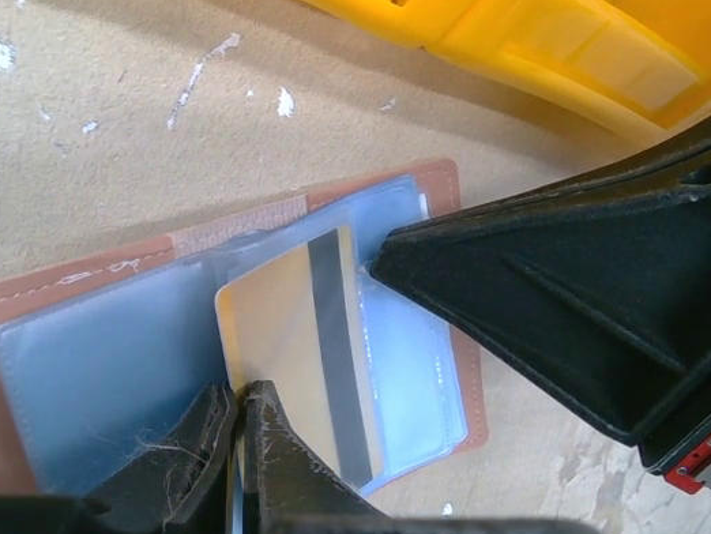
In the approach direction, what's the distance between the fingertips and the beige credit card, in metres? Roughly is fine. Approximately 0.03 m
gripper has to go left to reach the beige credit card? No
